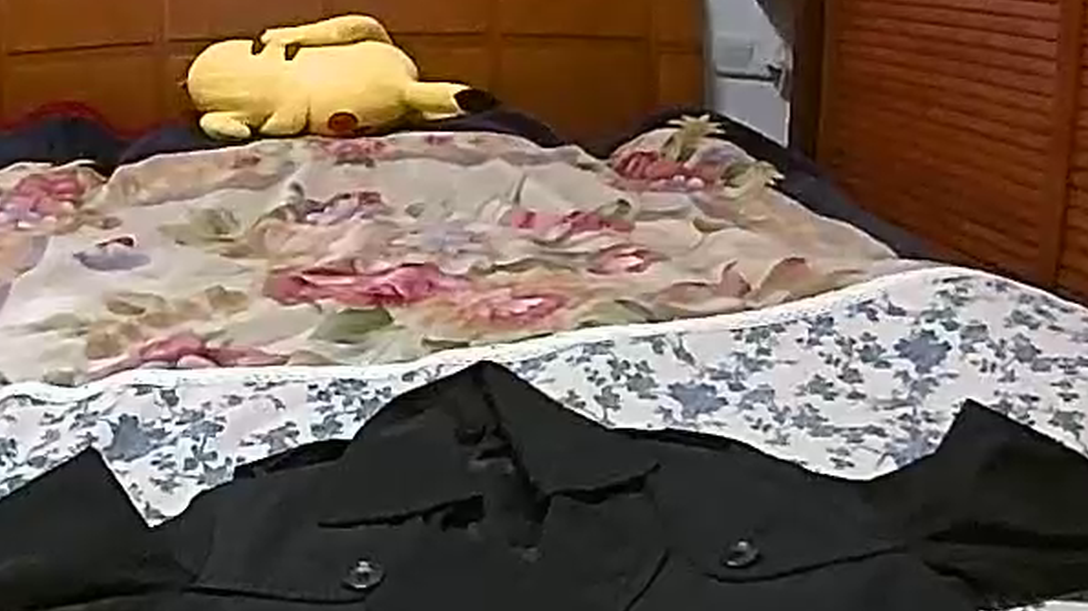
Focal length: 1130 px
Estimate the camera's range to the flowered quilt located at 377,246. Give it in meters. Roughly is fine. Its depth is about 1.4 metres.
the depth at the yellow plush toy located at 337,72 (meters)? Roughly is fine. I'd estimate 1.8 metres.
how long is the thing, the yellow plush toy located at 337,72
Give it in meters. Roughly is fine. I'd guess 0.4 metres.
